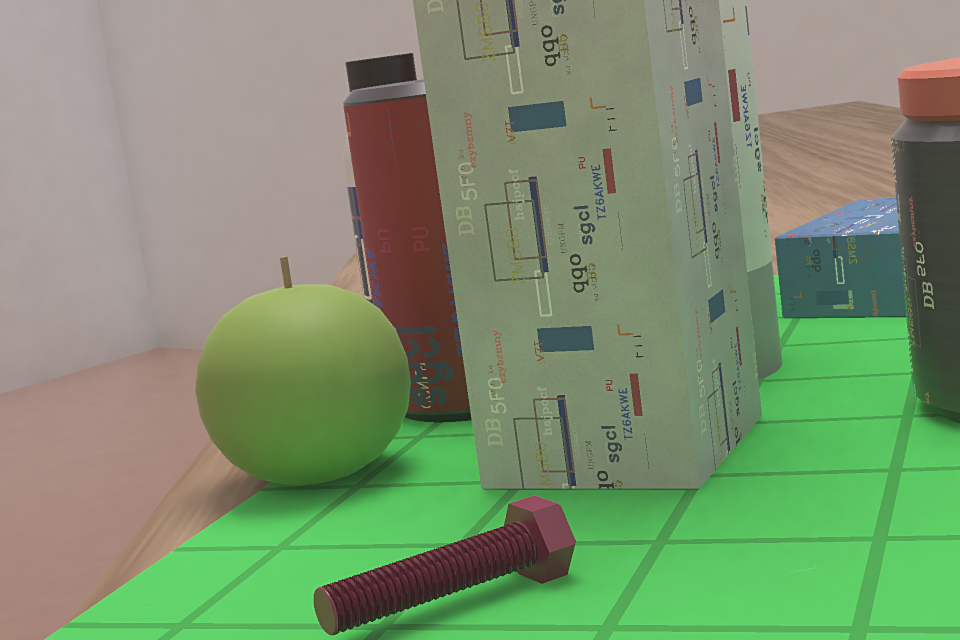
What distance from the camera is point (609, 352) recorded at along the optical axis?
16.82 inches

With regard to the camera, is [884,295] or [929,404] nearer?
[929,404]

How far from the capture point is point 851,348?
0.572 metres

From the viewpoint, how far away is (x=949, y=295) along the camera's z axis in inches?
17.32

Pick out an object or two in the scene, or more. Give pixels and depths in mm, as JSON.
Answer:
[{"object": "bolt", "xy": [454, 567], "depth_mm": 357}]

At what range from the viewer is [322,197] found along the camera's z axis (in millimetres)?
4022

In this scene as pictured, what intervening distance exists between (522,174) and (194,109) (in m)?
3.987

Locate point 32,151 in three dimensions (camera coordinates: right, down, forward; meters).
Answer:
(-1.288, -0.485, 4.313)

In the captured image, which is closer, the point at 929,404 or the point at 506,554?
the point at 506,554

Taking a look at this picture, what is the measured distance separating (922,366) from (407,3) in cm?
332.0

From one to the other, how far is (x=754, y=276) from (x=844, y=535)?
178 mm

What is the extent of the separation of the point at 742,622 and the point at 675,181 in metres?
0.137

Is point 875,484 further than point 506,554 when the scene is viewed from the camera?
Yes

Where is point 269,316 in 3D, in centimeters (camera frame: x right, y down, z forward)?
(-6.5, -0.1, 46.4)

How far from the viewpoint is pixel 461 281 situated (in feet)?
1.448

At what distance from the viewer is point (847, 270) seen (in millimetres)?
621

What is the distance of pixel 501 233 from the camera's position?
43.3cm

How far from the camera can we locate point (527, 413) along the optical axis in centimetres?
44.2
